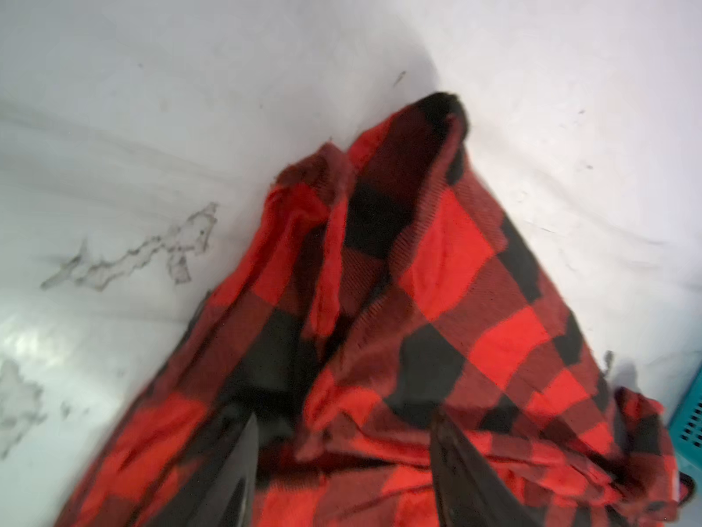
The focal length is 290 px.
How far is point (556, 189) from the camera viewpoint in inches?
6.76

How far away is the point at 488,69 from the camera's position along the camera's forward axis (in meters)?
0.126

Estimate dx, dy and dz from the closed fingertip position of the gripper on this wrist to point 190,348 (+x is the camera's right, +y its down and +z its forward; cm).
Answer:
(-5.0, -2.4, 0.0)

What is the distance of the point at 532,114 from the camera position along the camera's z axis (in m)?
0.146

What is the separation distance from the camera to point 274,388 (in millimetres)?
107

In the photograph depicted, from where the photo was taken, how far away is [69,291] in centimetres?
8.0

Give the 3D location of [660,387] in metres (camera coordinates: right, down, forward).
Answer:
(0.412, 0.154, 0.397)

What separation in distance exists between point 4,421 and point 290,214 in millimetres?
95

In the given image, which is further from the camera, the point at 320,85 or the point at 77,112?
the point at 320,85

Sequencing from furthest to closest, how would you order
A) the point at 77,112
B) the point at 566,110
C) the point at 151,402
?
the point at 566,110, the point at 151,402, the point at 77,112

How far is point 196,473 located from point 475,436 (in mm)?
137

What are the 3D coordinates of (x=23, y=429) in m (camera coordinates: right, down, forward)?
(-0.092, 0.044, 0.083)

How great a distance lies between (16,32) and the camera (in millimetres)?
64

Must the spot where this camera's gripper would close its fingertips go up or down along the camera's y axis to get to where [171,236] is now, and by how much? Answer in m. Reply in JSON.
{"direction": "up", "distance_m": 0.058}

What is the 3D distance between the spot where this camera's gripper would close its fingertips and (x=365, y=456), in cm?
3.5

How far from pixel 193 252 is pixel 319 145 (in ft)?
0.173

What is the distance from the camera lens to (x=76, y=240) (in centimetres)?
7.8

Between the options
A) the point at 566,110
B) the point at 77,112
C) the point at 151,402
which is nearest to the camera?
the point at 77,112

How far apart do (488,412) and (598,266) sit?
0.466 feet

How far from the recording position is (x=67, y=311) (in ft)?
0.265

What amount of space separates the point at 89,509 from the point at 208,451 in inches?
1.43

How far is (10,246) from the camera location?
0.072 metres

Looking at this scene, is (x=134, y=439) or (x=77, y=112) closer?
(x=77, y=112)

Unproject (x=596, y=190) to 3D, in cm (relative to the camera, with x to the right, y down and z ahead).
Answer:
(16.0, -4.4, 19.3)

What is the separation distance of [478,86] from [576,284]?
0.161 metres

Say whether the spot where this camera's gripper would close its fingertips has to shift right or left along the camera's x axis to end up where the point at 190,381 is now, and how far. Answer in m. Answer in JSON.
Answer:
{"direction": "left", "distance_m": 0.051}
